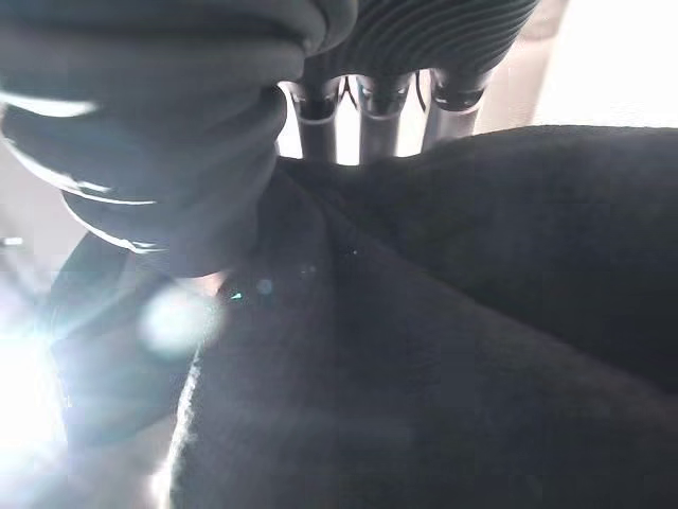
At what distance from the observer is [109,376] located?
85 millimetres

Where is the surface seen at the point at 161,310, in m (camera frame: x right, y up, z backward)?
(-0.041, -0.011, -0.082)

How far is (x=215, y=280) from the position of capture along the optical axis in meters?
0.06

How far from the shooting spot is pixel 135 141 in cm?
3.2

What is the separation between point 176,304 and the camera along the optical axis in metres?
0.08

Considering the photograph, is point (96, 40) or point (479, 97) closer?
point (96, 40)

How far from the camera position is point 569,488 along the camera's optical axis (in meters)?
0.03

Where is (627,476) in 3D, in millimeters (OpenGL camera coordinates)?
(28, -20, -31)

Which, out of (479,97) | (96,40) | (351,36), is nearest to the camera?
(96,40)

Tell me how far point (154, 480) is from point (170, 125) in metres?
0.10

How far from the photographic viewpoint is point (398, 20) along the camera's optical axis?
68 mm

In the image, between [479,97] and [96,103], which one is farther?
[479,97]

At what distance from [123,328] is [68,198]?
0.05 metres

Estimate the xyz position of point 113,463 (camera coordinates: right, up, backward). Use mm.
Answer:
(-58, -54, -90)

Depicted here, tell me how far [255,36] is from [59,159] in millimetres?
22

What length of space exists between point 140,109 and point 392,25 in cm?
5.9

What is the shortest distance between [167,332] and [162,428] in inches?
1.17

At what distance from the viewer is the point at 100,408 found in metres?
0.09

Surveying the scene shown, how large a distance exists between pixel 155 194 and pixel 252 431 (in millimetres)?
30

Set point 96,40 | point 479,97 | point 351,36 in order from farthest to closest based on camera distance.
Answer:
point 479,97 > point 351,36 > point 96,40

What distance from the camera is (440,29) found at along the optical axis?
0.07 metres

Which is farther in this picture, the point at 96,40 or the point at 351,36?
the point at 351,36

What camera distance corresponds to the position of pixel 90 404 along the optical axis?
8.5 cm
